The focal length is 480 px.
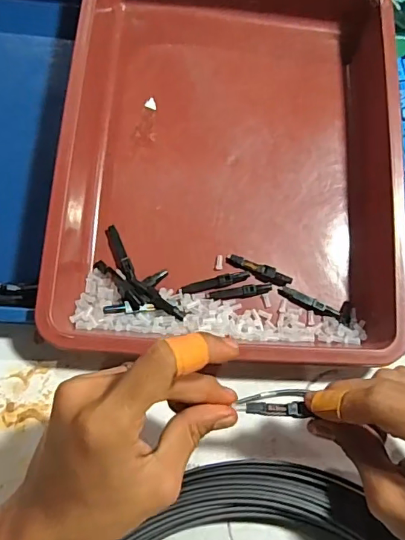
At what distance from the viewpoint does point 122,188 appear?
0.408 metres

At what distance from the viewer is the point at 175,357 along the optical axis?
0.226 m

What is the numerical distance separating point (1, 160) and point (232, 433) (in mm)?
293

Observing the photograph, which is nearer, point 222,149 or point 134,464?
point 134,464

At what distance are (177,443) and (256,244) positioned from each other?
0.630ft

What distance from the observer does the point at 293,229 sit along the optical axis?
1.334 feet

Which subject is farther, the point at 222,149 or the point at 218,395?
the point at 222,149

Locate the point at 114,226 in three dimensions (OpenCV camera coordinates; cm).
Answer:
(-7.2, -3.6, 39.8)

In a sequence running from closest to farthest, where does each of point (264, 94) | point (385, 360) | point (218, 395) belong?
point (218, 395) → point (385, 360) → point (264, 94)

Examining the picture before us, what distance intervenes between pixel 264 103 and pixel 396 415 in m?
0.302

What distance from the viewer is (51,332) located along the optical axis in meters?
0.329

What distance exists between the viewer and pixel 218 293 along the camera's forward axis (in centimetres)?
38.9

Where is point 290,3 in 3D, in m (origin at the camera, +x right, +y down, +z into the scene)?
(0.084, -0.254, 0.444)

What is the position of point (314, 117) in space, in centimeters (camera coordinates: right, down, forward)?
(10.4, -14.1, 43.6)

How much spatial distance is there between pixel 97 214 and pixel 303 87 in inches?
8.90

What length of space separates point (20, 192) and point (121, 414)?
0.256 meters

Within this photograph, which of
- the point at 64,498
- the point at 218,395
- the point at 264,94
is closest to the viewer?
the point at 64,498

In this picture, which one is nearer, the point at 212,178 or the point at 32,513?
the point at 32,513

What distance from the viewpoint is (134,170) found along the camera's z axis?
413 mm

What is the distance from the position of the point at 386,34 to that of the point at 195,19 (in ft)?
0.574

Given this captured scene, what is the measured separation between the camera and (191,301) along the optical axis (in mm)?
386

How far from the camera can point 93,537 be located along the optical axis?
0.794ft

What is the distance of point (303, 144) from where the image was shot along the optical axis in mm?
429
